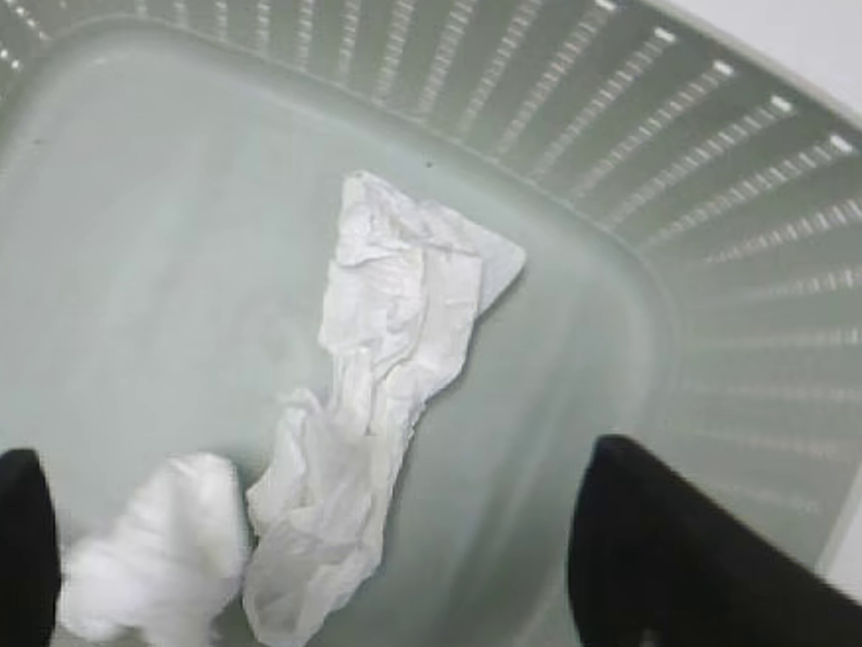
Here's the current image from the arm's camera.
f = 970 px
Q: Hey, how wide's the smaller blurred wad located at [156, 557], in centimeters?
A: About 3.6 cm across.
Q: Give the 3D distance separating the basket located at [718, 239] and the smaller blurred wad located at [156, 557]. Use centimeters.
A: Just about 14.5 cm.
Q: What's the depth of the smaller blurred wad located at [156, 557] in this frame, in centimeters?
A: That's 22.5 cm.
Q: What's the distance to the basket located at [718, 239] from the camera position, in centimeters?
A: I'd estimate 21.3 cm.
